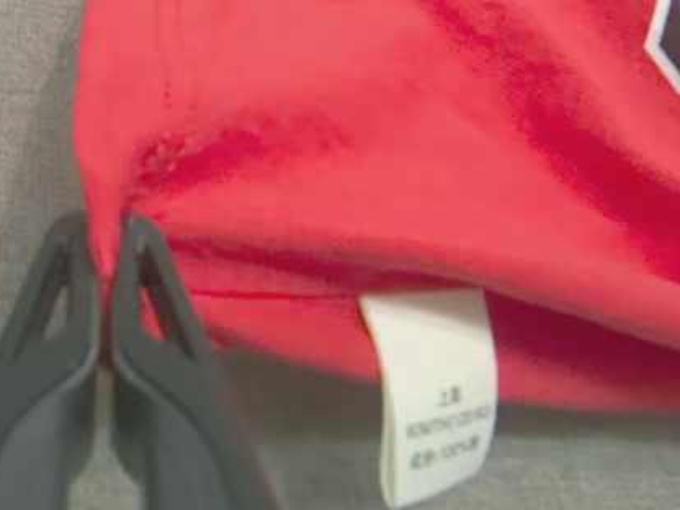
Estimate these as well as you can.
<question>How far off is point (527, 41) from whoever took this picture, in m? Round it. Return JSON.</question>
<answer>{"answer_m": 0.19}</answer>
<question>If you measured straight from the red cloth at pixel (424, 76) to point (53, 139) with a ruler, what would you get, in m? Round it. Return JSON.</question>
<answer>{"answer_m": 0.08}</answer>
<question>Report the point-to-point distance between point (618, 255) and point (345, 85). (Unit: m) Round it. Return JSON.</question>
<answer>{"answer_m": 0.07}</answer>
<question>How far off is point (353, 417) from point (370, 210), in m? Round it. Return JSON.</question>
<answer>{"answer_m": 0.04}</answer>
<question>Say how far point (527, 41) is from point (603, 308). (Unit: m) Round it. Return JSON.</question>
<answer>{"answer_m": 0.06}</answer>
